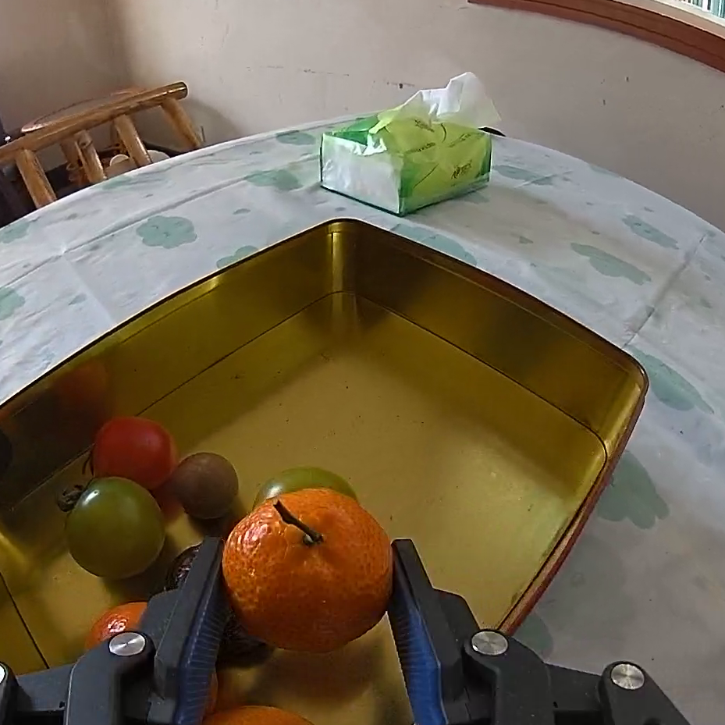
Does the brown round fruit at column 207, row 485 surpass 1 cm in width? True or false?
True
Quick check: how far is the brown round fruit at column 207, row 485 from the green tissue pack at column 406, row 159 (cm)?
Roughly 28.4 cm.
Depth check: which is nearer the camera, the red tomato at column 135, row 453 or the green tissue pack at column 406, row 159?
I'd say the red tomato.
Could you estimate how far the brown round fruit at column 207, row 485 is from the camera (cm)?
Estimated at 16.9 cm.
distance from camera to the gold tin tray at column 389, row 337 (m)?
Around 0.243 m.
